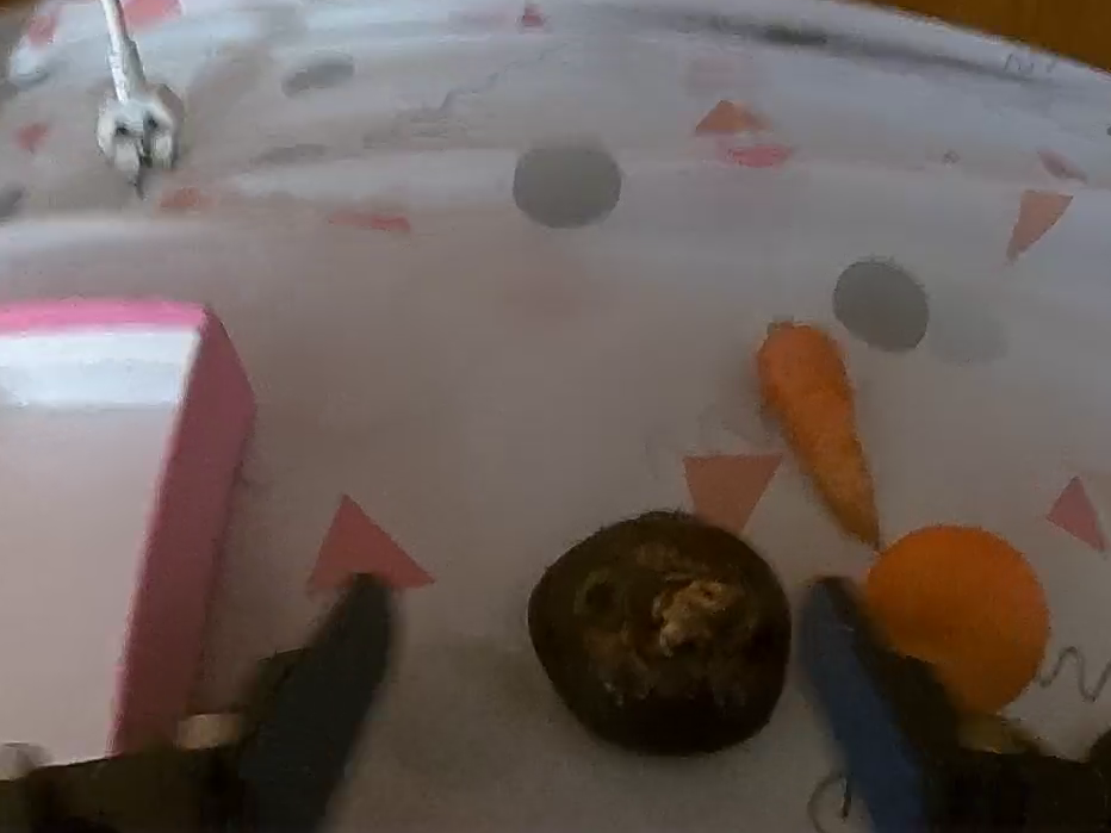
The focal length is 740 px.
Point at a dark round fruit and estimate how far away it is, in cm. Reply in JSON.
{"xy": [657, 626], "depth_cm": 11.9}
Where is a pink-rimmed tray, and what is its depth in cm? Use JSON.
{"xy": [35, 470], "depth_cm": 14.1}
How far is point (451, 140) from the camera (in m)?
0.221
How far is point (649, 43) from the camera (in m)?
0.279
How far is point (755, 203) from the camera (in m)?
0.209
